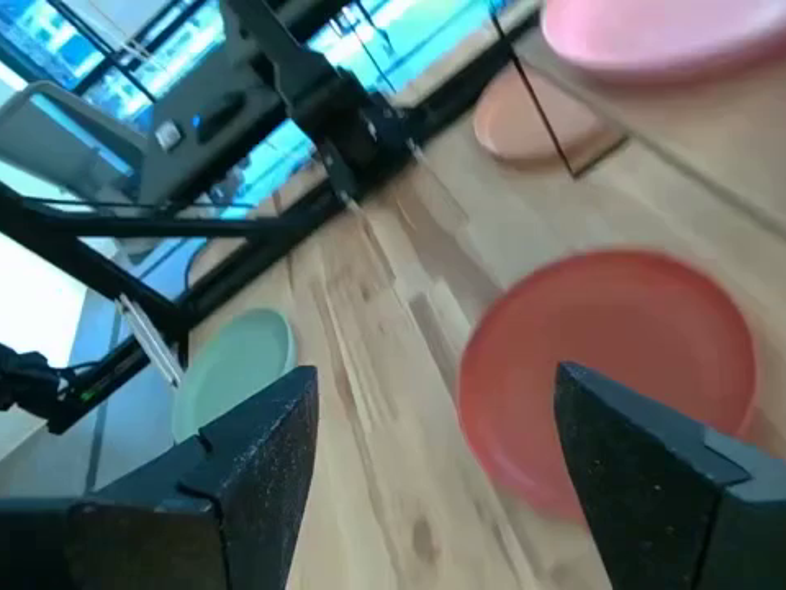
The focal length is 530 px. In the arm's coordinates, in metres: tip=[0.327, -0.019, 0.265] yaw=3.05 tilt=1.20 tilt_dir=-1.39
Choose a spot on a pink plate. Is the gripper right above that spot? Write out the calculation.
Pink plate: at (629, 40)
Where the gripper would land: below the picture
Error right in the picture ≈ 0.095 m
Error up in the picture ≈ 0.290 m
Picture right, in the arm's axes = (cos(yaw), sin(yaw)) = (cos(3.05), sin(3.05)) = (-0.996, 0.091)
Picture up, in the arm's axes = (-sin(yaw), cos(yaw)) = (-0.091, -0.996)
Move = error right · picture right + error up · picture up = 0.095 · (-0.996, 0.091) + 0.290 · (-0.091, -0.996) = (-0.121, -0.280) m
Goal = tip + move = (0.327, -0.019) + (-0.121, -0.280) = (0.206, -0.299) m
Length of the move = √((-0.121)² + (-0.280)²) = 0.305 m
Lined up (within 0.02 m)? 0.305 ≥ 0.02, so no
